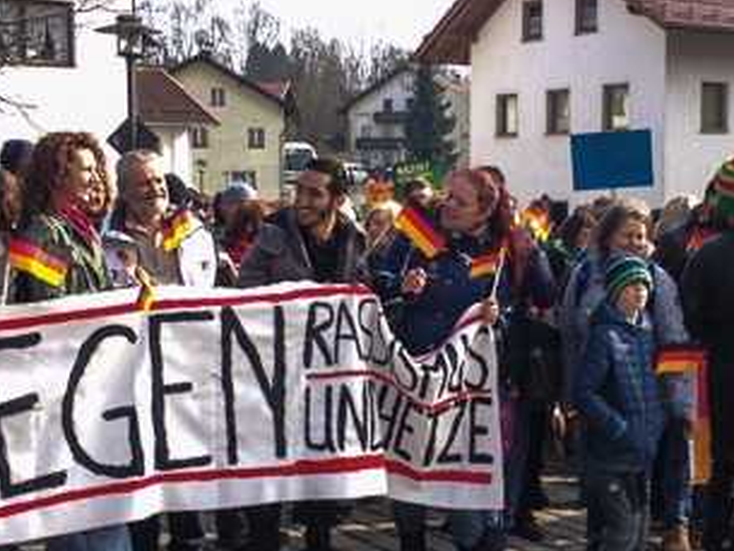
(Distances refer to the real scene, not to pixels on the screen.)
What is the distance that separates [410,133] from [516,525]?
6967 cm

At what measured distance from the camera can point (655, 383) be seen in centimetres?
576

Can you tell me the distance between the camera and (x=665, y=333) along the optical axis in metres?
5.90

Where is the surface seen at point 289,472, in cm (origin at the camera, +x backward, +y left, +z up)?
(-541, 33, -85)

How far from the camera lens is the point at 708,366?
19.6 ft

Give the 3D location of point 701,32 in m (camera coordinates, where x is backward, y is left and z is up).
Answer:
(-32.78, -8.97, 6.52)

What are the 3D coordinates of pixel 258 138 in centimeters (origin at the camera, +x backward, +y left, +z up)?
(-7303, 633, 806)

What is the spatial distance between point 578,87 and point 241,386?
31.4 metres

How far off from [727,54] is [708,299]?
97.5 feet

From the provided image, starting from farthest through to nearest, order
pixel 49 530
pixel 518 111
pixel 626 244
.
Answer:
1. pixel 518 111
2. pixel 626 244
3. pixel 49 530

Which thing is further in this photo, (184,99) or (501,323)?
(184,99)

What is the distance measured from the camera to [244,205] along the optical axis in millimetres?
8390

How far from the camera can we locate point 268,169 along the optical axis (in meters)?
73.4

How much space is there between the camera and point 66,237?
5063mm

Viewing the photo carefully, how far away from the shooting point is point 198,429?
17.4 ft

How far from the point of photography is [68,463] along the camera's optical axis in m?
4.99

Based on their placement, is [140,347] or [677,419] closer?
[140,347]

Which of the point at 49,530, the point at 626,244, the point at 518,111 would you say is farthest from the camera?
the point at 518,111

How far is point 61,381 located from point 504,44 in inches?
1348

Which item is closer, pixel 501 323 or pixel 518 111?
pixel 501 323

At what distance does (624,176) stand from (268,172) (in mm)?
62113

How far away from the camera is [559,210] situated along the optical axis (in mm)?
30955

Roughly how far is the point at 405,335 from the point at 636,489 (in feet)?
4.13
